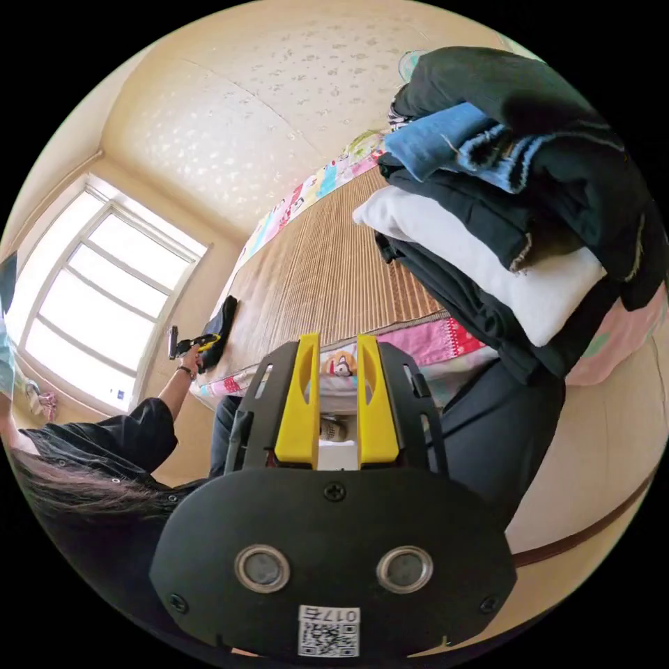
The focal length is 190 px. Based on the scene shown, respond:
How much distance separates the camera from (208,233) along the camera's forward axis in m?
1.407

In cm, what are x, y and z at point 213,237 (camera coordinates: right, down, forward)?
(-110.4, -98.0, 144.3)

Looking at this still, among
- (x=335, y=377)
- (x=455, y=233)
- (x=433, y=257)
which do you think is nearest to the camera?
(x=455, y=233)

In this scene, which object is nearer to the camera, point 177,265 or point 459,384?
point 459,384

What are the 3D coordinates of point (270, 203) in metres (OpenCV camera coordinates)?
(-0.523, -1.163, 1.321)

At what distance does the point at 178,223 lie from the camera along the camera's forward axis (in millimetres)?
1189

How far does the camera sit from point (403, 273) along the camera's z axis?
0.274m

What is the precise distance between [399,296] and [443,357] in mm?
105

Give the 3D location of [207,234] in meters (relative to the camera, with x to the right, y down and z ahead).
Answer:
(-1.152, -0.997, 1.398)

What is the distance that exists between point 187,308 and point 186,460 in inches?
44.19

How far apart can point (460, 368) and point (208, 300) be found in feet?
5.526

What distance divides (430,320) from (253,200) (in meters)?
1.763

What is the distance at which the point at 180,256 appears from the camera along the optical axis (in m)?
1.337

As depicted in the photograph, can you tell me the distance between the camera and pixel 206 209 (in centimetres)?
129.2

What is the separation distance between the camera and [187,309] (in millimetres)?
1231

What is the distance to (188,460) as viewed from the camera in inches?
39.68

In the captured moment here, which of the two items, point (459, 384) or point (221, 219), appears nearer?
point (459, 384)

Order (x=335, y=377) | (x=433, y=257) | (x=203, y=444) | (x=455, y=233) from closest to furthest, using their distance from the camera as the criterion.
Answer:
(x=455, y=233)
(x=433, y=257)
(x=335, y=377)
(x=203, y=444)

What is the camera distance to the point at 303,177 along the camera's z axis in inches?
44.50

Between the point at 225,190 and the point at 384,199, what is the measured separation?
1.742 m

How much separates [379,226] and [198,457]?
1.647 m

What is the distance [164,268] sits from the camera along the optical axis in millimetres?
1222

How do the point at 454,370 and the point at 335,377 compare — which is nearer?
the point at 454,370
